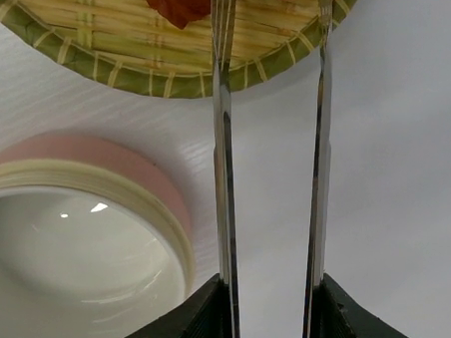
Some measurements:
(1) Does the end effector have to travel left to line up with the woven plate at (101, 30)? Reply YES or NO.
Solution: YES.
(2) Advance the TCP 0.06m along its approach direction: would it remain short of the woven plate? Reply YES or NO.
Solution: YES.
